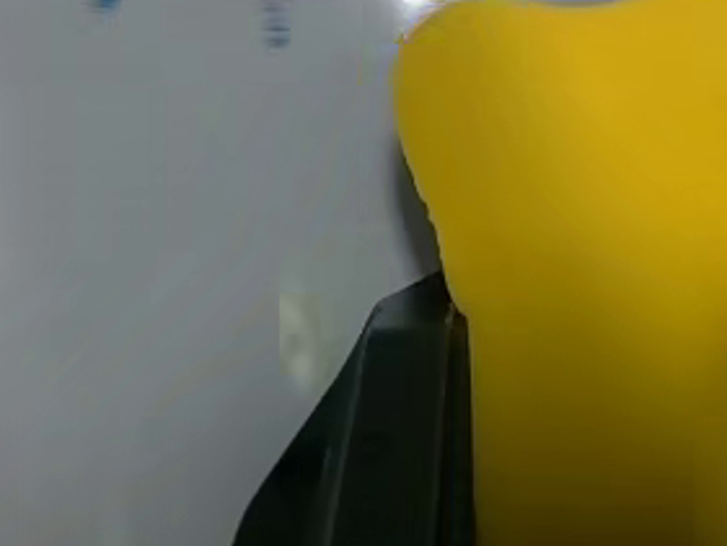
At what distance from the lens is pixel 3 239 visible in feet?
0.366

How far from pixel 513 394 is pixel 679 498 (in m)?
0.015

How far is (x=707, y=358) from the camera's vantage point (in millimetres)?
80

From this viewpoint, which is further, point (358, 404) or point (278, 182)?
point (278, 182)

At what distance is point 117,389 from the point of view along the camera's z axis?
0.113 metres

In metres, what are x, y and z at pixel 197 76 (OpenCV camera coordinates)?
(-0.017, -0.021, 0.110)

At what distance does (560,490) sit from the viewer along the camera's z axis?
0.081m

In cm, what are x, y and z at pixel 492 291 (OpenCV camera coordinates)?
(1.1, 0.1, 8.5)

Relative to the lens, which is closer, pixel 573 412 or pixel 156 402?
pixel 573 412

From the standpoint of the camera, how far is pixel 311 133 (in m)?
0.111

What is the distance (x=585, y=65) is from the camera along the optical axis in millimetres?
87

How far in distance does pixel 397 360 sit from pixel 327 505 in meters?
0.014

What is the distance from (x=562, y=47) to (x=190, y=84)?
0.138ft

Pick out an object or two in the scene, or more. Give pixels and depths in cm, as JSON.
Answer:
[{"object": "yellow eraser", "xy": [619, 366], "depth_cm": 8.1}]

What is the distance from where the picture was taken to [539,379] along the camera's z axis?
83 mm

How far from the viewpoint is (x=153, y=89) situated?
4.35 inches
